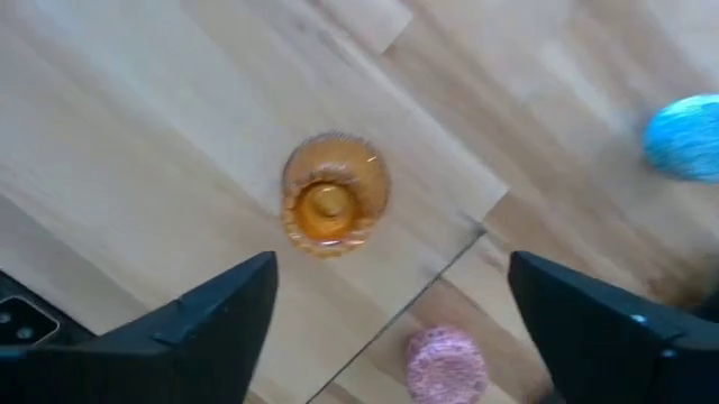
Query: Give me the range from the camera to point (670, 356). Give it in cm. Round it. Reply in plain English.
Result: Estimated at 6 centimeters.
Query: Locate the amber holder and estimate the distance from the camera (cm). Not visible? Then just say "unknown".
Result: (335, 208), 23 centimeters
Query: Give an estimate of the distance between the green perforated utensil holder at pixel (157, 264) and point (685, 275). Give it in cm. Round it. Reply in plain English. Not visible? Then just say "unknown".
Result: unknown
